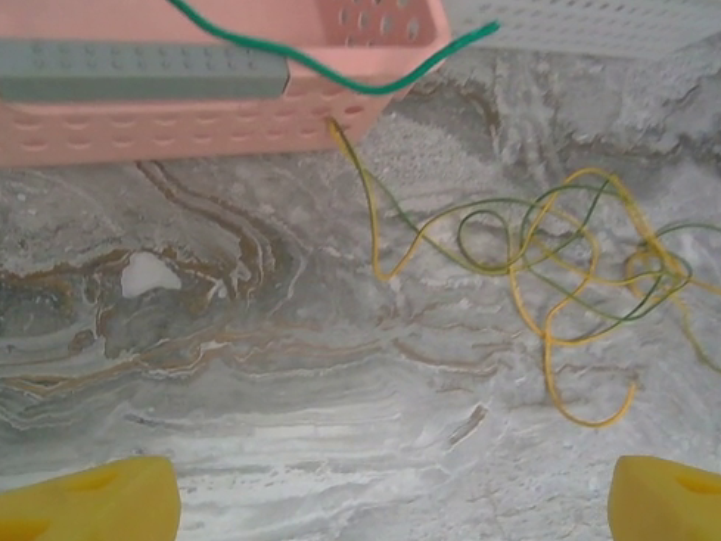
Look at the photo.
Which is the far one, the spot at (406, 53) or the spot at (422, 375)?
the spot at (422, 375)
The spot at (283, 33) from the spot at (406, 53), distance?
roughly 108 millimeters
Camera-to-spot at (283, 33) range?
roughly 284 millimeters
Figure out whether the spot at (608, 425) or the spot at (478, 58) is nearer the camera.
the spot at (608, 425)
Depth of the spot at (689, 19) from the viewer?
roughly 308 millimeters
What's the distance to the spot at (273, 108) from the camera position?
roughly 220 millimeters
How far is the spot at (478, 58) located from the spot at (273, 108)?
roughly 160 millimeters
